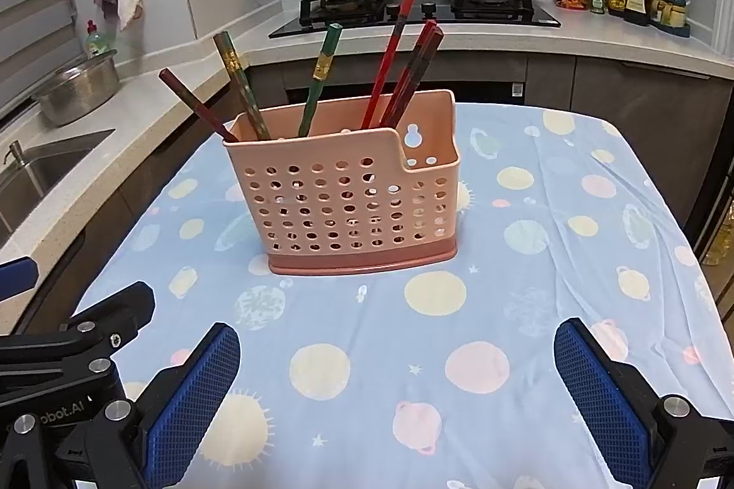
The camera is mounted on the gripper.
Filling the blank in 'the red chopstick at [404, 9] is to the ___ of the maroon chopstick at [219, 128]', which word makes it false, left or right?
left

Exchanging the maroon chopstick at [219, 128] with the red chopstick at [404, 9], does the red chopstick at [404, 9] travel toward the image's left or right side?
left

